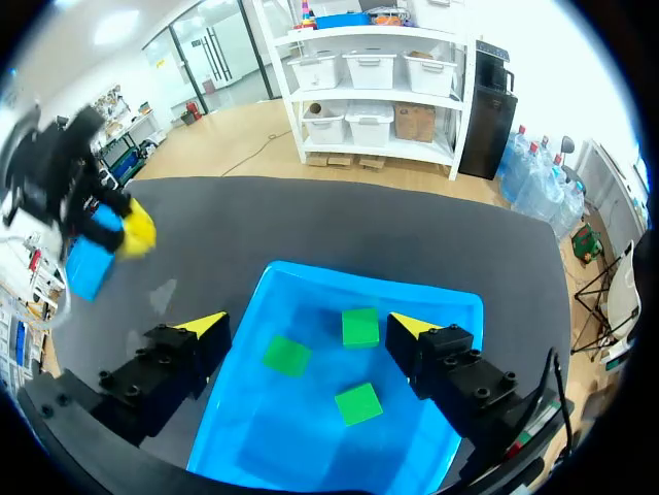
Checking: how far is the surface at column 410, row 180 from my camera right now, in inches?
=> About 49.7 in from the camera.
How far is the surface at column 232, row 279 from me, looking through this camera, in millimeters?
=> 256 mm or so.
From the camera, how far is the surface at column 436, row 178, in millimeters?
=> Close to 1234 mm.
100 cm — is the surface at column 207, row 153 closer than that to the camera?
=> No.
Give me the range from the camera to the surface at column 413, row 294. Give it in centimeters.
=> Its depth is about 13.4 cm.
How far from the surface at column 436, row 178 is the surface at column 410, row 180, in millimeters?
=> It's about 189 mm.
